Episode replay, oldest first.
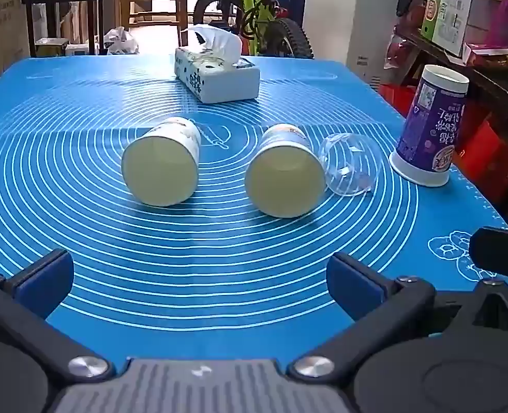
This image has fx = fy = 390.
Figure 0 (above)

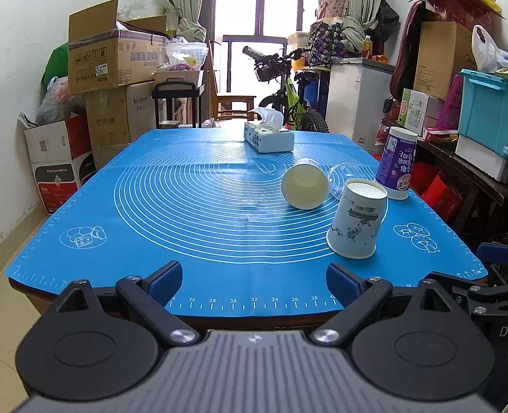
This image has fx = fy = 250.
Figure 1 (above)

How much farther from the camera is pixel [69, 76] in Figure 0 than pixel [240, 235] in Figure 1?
269 mm.
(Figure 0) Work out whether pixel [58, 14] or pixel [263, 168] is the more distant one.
Pixel [58, 14].
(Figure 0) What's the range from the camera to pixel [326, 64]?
753 mm.
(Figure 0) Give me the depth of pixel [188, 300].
260 mm.
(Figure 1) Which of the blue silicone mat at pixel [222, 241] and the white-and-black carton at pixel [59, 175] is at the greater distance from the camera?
The white-and-black carton.
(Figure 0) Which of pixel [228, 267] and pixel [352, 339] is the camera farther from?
Pixel [228, 267].
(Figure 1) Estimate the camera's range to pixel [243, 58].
2768 mm.
